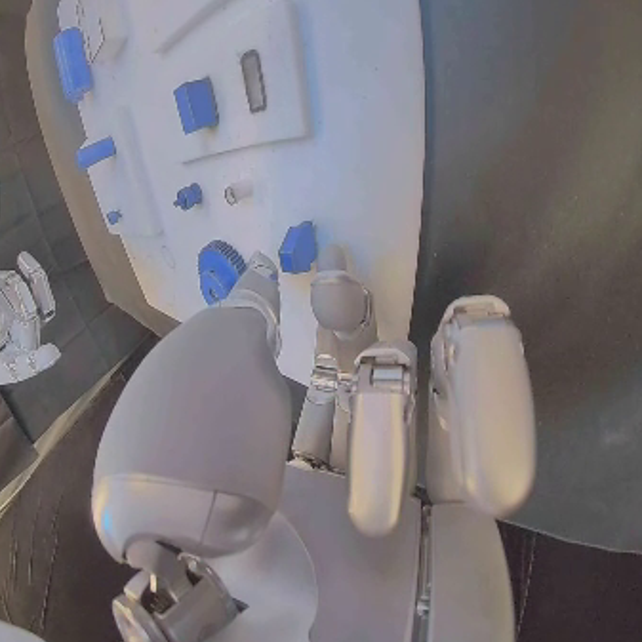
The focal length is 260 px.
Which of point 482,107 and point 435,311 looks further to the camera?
point 435,311

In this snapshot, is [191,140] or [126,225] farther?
[126,225]

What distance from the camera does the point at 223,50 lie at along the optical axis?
99 millimetres

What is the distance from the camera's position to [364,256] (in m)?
0.134

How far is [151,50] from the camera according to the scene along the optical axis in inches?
4.54

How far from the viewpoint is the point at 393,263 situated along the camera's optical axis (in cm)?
12.9

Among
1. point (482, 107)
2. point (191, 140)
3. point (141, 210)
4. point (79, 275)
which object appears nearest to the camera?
point (482, 107)

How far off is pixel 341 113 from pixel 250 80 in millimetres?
47

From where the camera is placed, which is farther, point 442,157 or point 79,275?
point 79,275

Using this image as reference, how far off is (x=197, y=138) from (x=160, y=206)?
0.311 feet

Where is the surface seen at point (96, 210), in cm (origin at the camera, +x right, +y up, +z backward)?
(-35.9, 14.7, -30.3)

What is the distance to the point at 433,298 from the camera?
0.129 meters

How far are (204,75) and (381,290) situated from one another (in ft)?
0.455

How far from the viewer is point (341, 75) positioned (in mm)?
93

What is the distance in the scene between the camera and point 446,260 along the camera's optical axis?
0.117 meters

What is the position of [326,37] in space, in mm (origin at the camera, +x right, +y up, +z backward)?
(6, 96, -85)

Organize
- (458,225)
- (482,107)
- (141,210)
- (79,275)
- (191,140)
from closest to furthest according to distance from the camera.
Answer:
1. (482,107)
2. (458,225)
3. (191,140)
4. (141,210)
5. (79,275)

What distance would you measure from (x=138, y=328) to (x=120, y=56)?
122.4 centimetres

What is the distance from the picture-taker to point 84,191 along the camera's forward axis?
0.299 m

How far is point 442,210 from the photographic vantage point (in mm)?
107

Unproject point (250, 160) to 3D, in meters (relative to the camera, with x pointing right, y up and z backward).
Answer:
(-0.039, 0.075, -0.136)

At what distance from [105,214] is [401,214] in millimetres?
346
